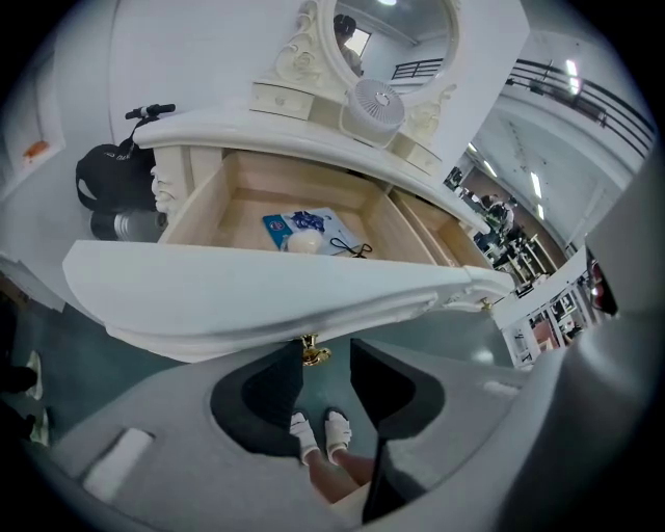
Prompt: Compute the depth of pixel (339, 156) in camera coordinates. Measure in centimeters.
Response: 21.2 centimeters

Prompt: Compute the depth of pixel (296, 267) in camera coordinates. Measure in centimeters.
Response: 8.6 centimeters

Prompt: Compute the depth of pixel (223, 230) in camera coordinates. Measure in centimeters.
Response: 20.9 centimeters

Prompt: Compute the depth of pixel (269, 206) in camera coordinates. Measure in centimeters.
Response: 27.3 centimeters

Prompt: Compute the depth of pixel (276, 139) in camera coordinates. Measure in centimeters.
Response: 17.0 centimeters

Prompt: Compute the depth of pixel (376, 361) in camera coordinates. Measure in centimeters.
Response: 7.7 centimeters

